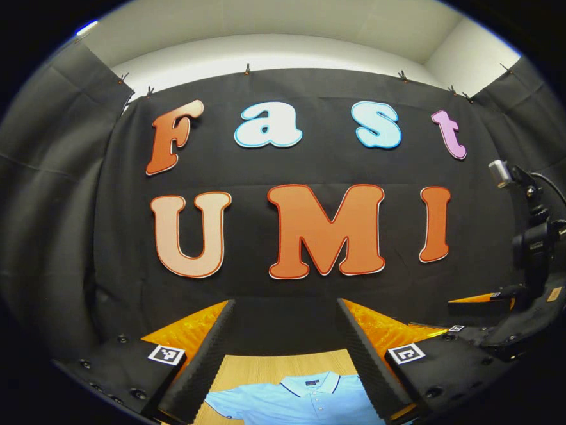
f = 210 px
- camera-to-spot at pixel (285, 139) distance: 66.1 cm
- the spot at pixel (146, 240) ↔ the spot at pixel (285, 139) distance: 67.4 cm
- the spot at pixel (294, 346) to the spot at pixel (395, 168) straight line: 80.9 cm
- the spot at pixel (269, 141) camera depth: 66.2 cm
